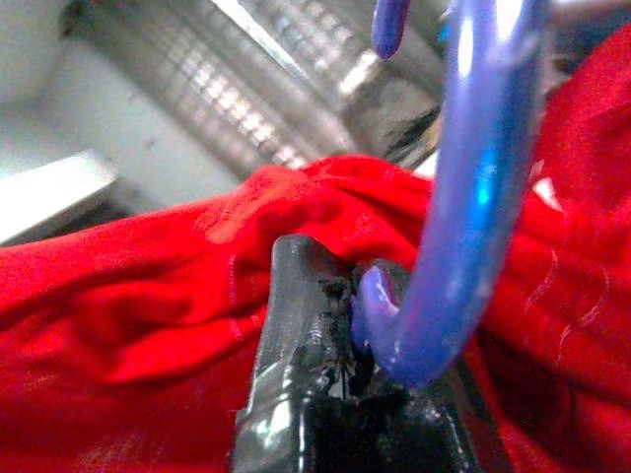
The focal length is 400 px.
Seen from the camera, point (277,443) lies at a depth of 2 in.
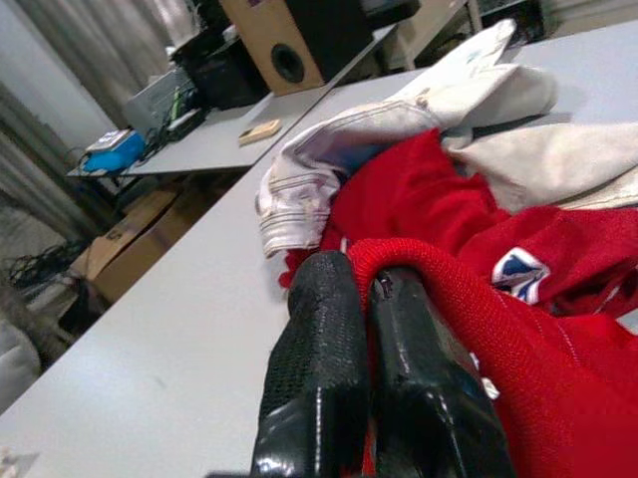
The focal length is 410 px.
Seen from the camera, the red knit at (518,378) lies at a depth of 3 in.
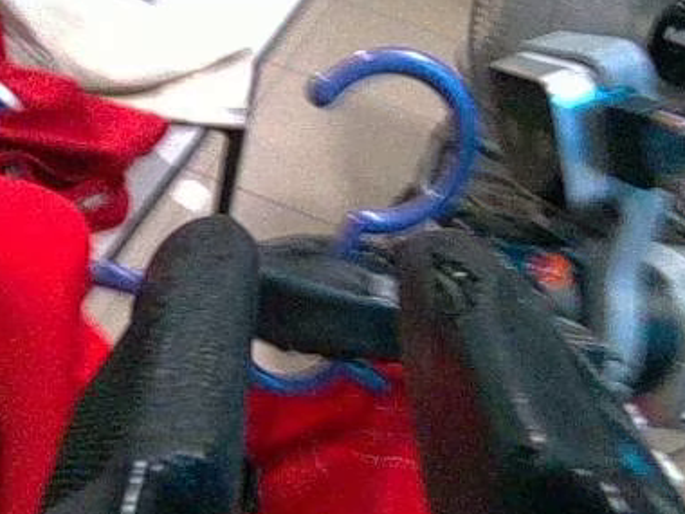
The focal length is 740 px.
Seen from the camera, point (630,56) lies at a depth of 8 in.
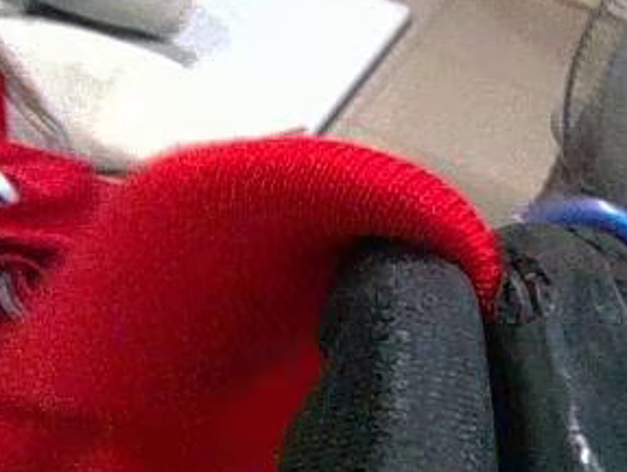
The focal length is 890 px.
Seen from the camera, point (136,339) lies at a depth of 4 in.
